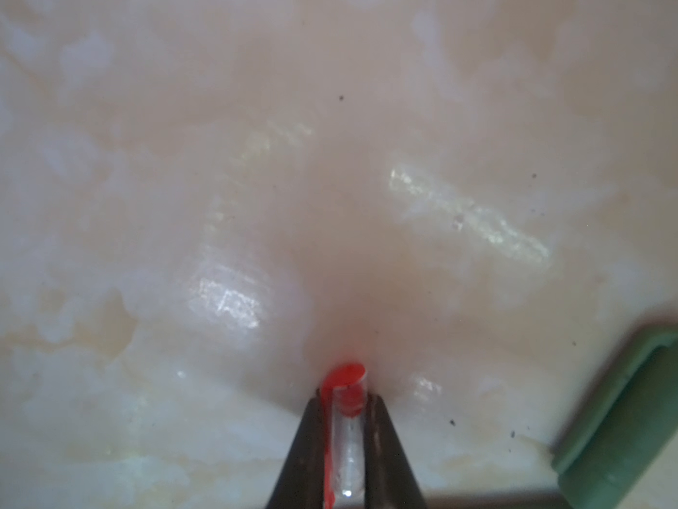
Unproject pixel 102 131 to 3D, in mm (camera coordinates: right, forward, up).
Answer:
(-56, 76, 28)

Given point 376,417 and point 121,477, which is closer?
point 376,417

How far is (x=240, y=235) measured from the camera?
8.4cm

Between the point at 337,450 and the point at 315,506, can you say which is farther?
the point at 337,450

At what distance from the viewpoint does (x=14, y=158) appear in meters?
0.079

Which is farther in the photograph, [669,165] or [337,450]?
[337,450]

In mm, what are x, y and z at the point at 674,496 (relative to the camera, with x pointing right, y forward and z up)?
(109, 110, -73)

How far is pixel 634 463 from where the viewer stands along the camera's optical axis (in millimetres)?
91

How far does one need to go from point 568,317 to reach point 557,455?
0.043 meters

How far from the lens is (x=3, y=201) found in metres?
0.083

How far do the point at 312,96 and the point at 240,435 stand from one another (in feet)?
0.314

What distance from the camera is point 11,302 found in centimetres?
9.2

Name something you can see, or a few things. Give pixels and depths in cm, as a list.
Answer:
- dark green pen cap (644,424): 8.8 cm
- red pen cap (349,379): 9.5 cm

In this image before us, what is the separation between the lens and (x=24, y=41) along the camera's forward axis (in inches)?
2.76

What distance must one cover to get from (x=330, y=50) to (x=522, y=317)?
8.1cm

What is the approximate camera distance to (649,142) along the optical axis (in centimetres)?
7.4

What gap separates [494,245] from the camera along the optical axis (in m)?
0.083

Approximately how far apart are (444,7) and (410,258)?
54 millimetres
